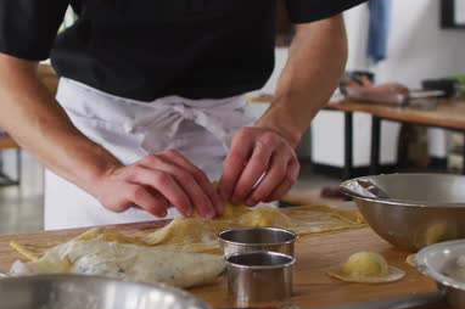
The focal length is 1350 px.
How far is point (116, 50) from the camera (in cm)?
219.5
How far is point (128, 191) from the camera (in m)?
1.776
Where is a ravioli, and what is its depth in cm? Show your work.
Pixel: (365, 269)
Edge pixels: (328, 269), (404, 271)
Size in pixels = √((404 − 328)² + (271 − 269)²) = 76 px
True size ≈ 9.0 cm
Distance from the camera = focal length × true size ÷ size in pixels = 1350 × 9.0 ÷ 76 = 159.9 cm
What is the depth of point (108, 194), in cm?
182.9
